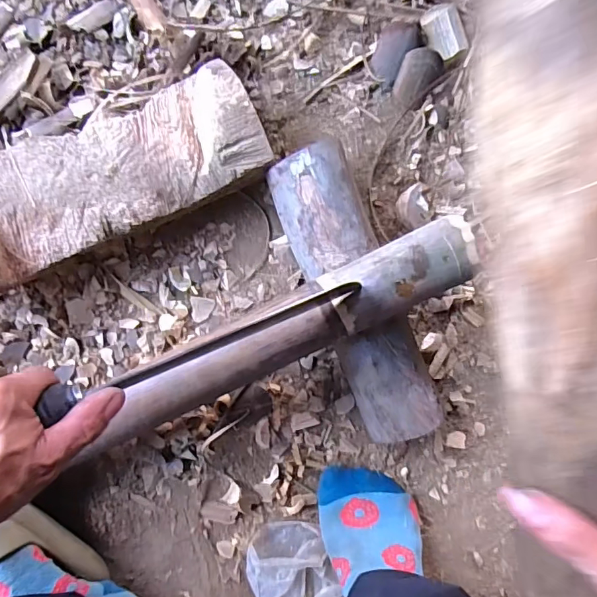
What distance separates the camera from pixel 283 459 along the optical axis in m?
0.473

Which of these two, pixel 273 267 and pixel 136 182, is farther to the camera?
pixel 273 267

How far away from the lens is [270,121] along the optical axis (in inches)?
18.63

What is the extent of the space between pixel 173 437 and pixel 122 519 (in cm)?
10.1

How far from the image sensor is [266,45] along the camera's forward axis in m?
0.473

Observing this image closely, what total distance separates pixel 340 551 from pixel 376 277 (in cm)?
26.4

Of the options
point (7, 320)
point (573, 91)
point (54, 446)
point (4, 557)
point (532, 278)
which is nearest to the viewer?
point (573, 91)

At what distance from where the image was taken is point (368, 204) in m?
0.481

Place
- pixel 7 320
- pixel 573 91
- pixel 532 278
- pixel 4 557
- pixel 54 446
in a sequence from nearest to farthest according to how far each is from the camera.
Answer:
pixel 573 91, pixel 532 278, pixel 54 446, pixel 4 557, pixel 7 320

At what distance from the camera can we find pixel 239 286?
472 millimetres

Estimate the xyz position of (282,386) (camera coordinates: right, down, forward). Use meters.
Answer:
(-0.018, 0.090, 0.476)

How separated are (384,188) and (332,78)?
11.3 cm

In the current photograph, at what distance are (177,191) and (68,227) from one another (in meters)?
0.097

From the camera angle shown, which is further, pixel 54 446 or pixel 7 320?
pixel 7 320

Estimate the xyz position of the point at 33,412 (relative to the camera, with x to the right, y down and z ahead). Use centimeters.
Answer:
(-15.1, 6.5, 25.6)

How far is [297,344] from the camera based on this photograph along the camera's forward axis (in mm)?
383

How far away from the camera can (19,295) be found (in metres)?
0.446

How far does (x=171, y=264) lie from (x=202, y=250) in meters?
0.033

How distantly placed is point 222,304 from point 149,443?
154mm

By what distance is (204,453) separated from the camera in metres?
0.461

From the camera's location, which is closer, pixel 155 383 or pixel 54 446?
pixel 54 446

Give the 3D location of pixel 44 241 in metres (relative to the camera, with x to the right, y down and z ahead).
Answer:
(-0.218, -0.048, 0.400)

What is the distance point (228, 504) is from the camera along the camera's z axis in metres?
0.464
